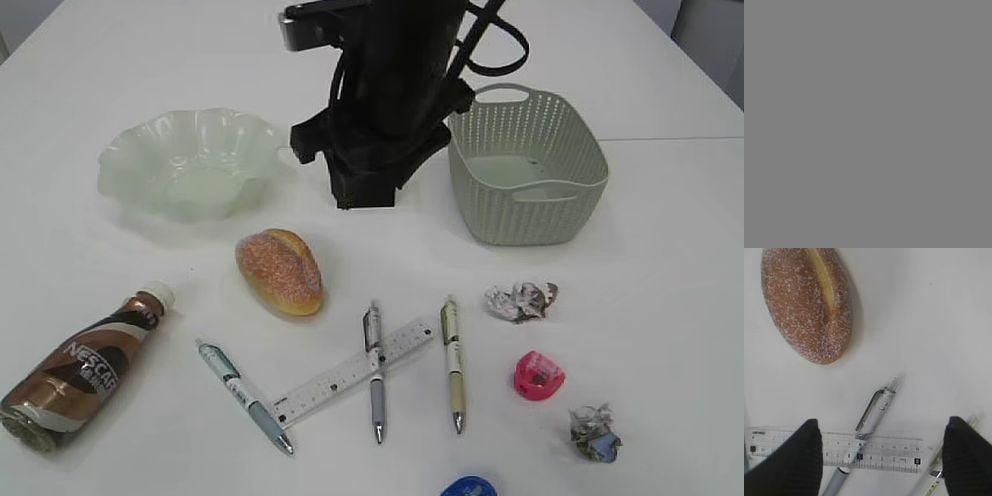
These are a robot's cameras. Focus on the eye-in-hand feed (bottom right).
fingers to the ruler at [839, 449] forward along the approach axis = 116 mm
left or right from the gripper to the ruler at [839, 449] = Left
